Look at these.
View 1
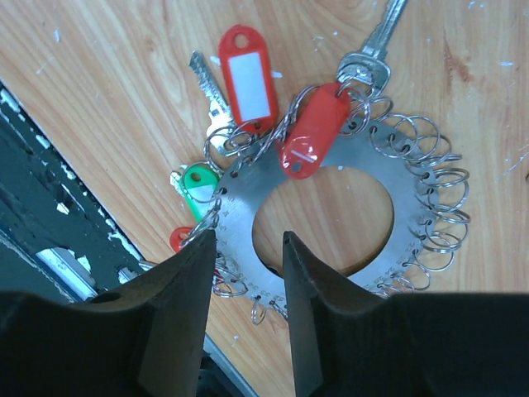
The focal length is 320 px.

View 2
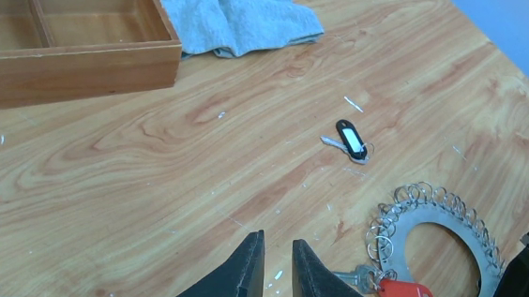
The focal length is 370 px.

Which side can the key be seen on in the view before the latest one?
Right.
